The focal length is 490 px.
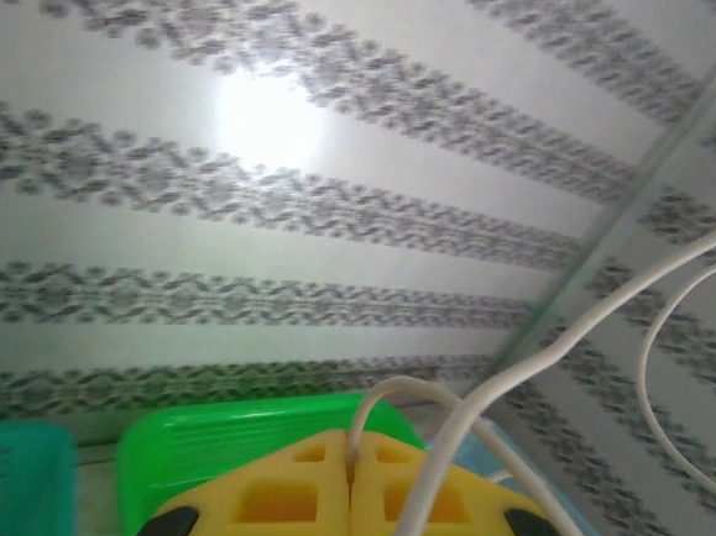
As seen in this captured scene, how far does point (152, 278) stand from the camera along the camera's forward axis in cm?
47.4

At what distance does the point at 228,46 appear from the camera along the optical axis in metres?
0.380

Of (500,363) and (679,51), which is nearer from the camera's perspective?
(679,51)

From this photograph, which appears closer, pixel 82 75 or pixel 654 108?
pixel 82 75

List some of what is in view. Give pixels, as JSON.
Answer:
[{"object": "white wire", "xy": [518, 366]}]

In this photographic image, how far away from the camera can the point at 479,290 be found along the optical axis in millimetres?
772

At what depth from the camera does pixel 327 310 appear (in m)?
0.630

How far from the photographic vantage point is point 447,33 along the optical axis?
0.467 meters

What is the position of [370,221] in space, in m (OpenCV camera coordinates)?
(0.014, -0.054, 0.570)

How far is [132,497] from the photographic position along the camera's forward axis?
421 millimetres

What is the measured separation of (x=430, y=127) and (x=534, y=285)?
0.433m

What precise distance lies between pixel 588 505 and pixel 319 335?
55.3 centimetres

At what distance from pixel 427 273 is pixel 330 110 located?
0.299 m

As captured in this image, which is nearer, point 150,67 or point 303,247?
point 150,67

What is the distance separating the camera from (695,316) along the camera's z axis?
70.9 cm

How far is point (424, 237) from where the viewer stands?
24.92 inches

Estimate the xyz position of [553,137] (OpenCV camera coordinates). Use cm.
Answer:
(25.0, -16.7, 63.1)

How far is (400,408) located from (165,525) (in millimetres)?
837
